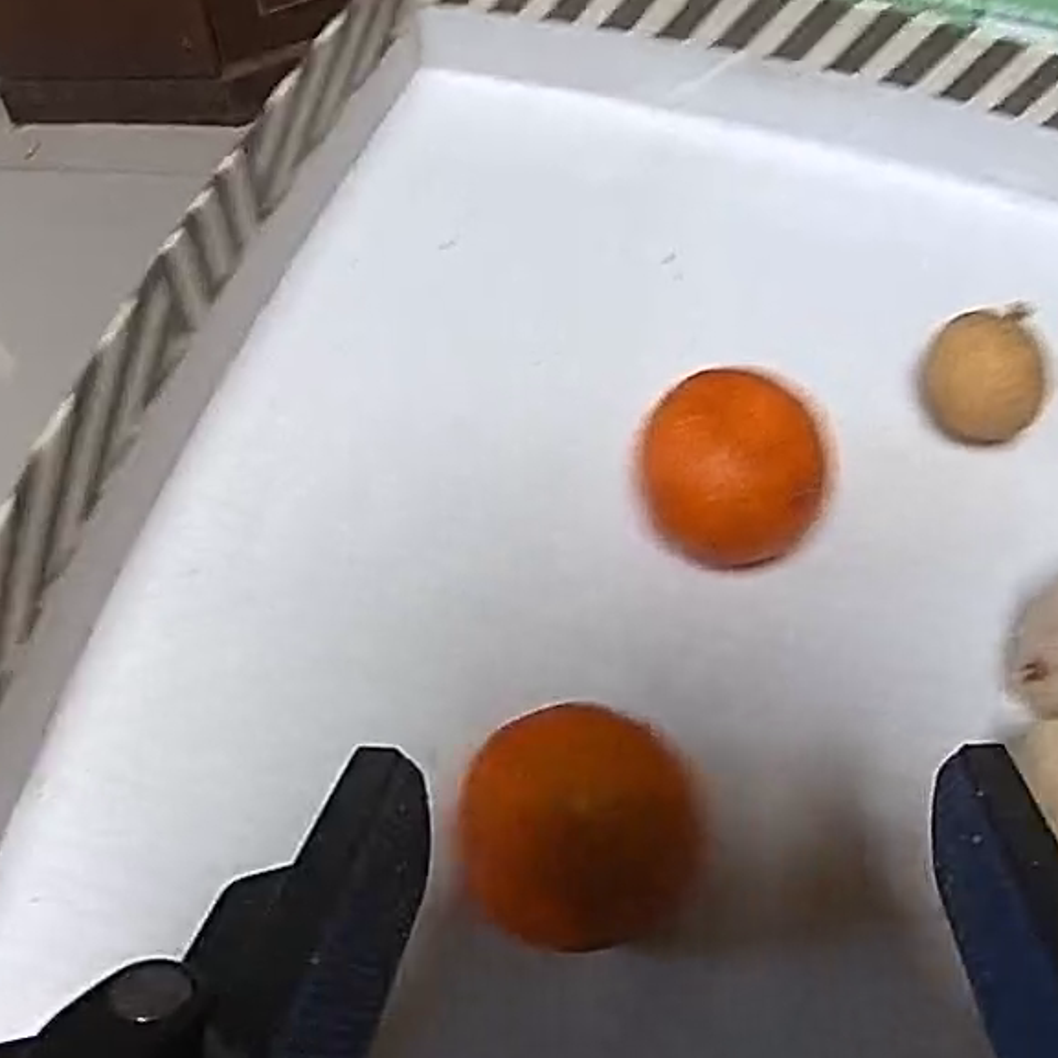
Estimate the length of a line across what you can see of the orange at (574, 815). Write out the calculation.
True size ≈ 3.1 cm
Edge pixels: (553, 706), (601, 946)
Size in pixels = sqrt((601 - 553)^2 + (946 - 706)^2) = 245 px
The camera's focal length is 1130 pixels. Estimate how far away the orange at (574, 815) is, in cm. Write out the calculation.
Distance from the camera = focal length * true size / size in pixels = 1130 * 3.1 / 245 = 14.3 cm
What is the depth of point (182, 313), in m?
0.174
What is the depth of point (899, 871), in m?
0.158
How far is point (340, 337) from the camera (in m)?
0.206
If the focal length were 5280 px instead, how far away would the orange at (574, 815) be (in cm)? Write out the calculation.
Distance from the camera = focal length * true size / size in pixels = 5280 * 3.1 / 245 = 66.8 cm
